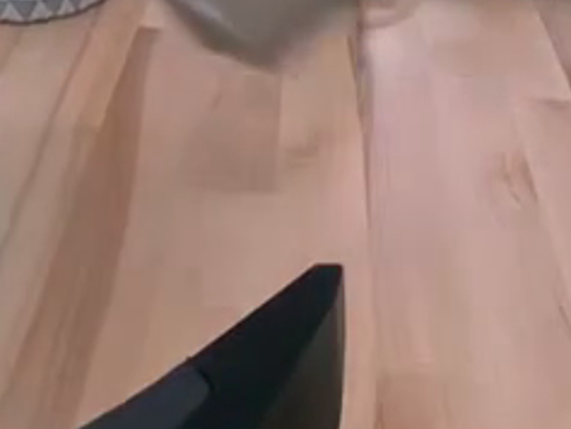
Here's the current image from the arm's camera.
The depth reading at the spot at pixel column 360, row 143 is 16.8 in.
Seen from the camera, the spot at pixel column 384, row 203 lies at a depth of 15.4 in.
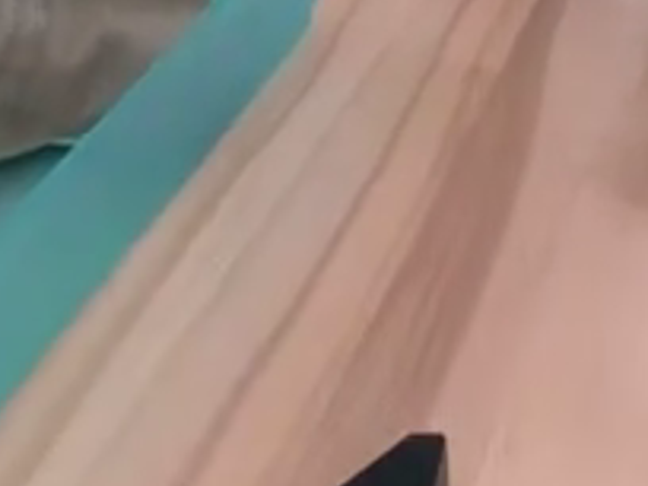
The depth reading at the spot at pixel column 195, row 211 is 13.1 in.
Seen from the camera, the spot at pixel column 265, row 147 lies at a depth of 14.2 in.
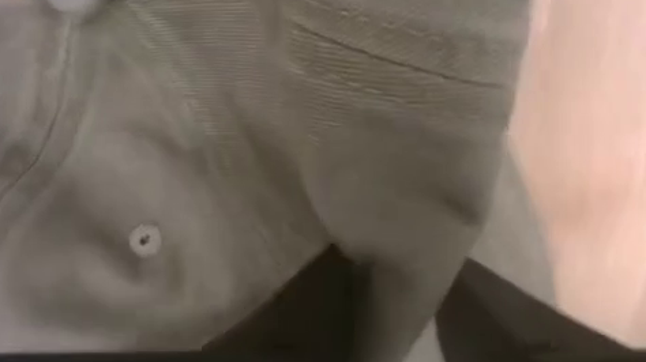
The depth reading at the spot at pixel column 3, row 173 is 4.8 in.
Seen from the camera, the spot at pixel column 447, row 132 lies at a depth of 3.9 in.
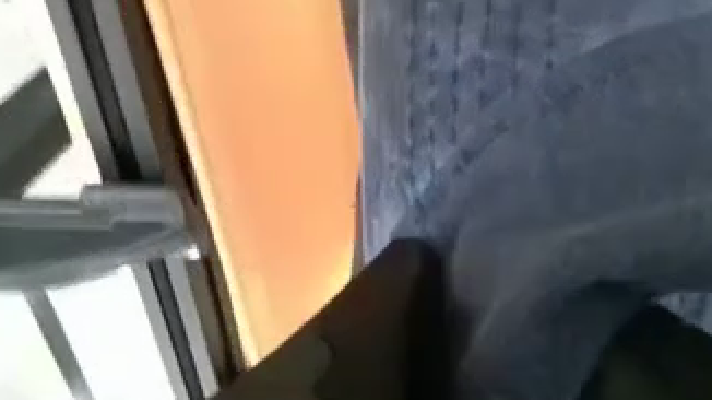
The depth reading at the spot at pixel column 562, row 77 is 3.3 in.
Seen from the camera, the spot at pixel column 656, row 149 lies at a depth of 3.0 in.
